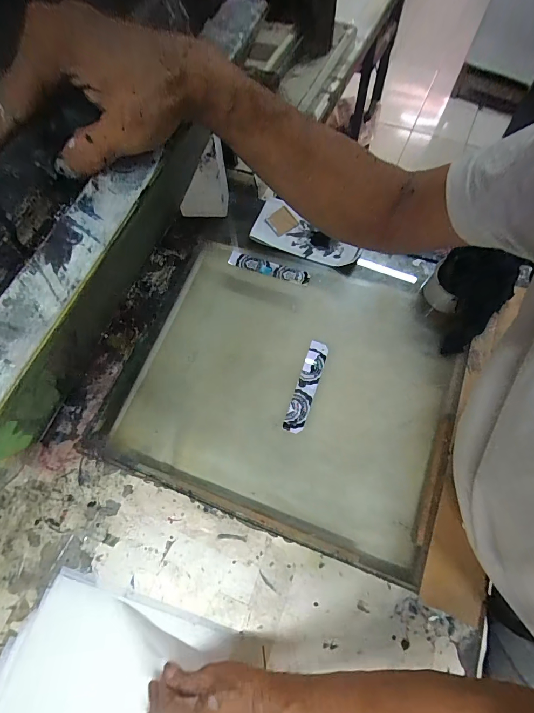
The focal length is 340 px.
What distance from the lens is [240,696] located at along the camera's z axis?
362 mm

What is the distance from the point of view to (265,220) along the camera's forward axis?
0.67 m

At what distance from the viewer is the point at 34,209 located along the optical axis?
21.8 cm

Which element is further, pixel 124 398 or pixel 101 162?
pixel 124 398

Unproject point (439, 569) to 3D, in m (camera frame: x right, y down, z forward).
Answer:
(0.231, 0.283, 0.458)

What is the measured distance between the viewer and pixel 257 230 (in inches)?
26.31

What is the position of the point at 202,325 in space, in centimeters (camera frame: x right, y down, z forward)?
(-11.8, -5.7, 62.8)

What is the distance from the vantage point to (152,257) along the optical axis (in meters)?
0.65

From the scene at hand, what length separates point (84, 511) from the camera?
1.649 ft

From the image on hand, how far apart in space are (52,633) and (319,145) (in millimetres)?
648

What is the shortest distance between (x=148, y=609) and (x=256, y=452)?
250mm

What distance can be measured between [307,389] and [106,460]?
33.2 cm

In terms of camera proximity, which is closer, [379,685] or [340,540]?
[379,685]

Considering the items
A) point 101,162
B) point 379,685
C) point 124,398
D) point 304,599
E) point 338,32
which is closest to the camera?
point 101,162

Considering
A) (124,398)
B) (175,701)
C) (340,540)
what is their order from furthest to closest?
(124,398), (340,540), (175,701)

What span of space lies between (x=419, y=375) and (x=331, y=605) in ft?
1.21

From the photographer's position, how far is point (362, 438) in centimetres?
57.1

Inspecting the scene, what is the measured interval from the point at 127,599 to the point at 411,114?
91.16 inches

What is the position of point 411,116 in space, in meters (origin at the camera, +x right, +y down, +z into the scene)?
(0.777, -1.287, 1.843)

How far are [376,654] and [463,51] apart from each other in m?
2.78

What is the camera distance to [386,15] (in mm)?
1042

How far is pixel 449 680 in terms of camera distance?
310 millimetres
